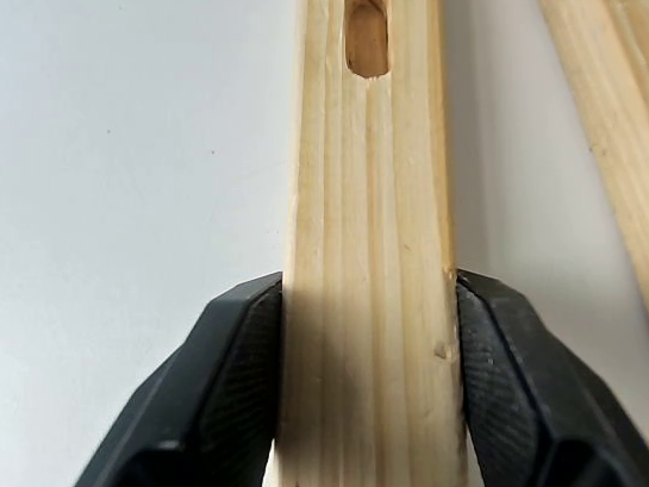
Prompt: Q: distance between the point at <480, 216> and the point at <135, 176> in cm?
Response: 11.3

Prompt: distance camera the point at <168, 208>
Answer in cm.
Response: 11.8

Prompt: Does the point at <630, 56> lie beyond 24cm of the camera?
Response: no

